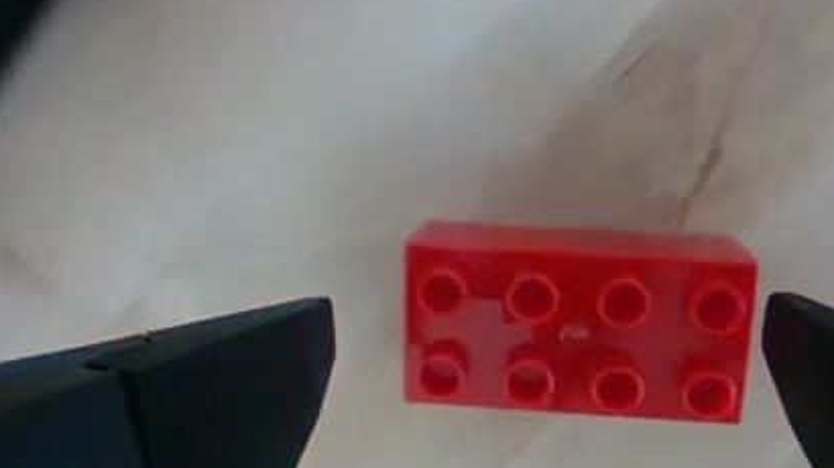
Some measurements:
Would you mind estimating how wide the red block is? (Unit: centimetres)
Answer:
3.2 cm
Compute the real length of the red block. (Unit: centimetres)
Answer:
5.8 cm
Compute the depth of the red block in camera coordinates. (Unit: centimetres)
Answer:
11.2 cm
